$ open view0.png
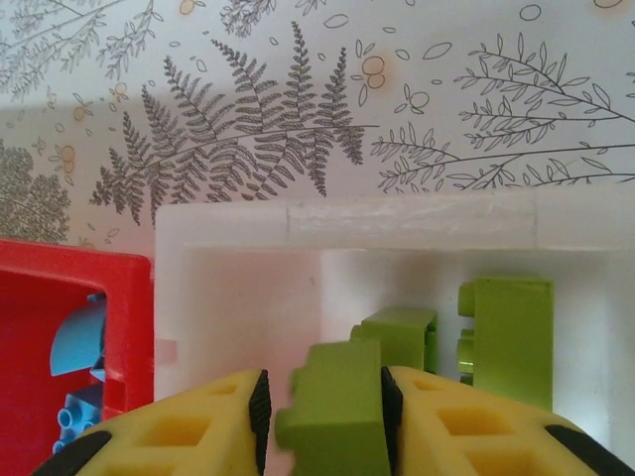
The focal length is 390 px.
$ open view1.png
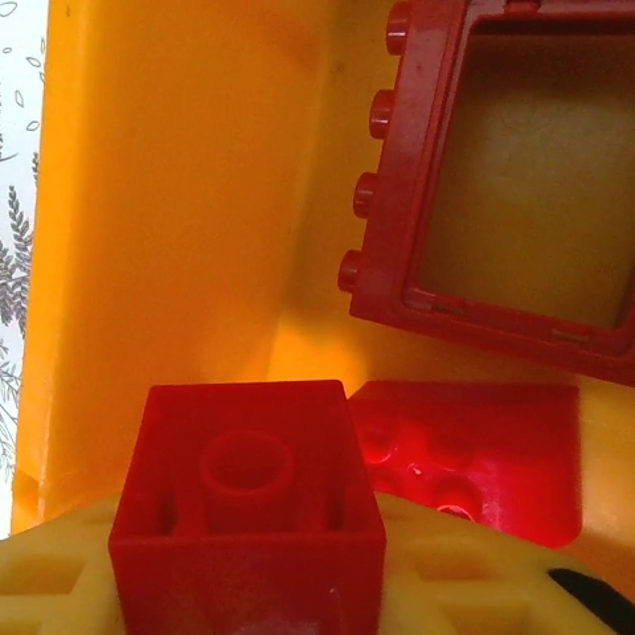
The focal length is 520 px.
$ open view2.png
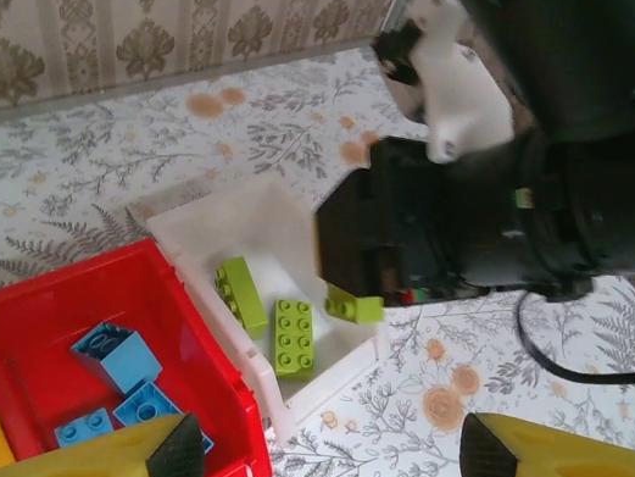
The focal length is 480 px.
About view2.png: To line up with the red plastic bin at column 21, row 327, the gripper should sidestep left.
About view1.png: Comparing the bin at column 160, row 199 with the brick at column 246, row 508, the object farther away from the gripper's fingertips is the bin.
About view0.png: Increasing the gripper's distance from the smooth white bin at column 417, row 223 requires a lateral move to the left.
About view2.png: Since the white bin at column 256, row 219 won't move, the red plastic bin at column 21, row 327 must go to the right in the image to meet it.
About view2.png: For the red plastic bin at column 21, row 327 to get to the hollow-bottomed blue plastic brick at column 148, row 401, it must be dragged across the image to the right.
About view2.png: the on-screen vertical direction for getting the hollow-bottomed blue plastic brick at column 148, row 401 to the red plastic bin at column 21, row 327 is up
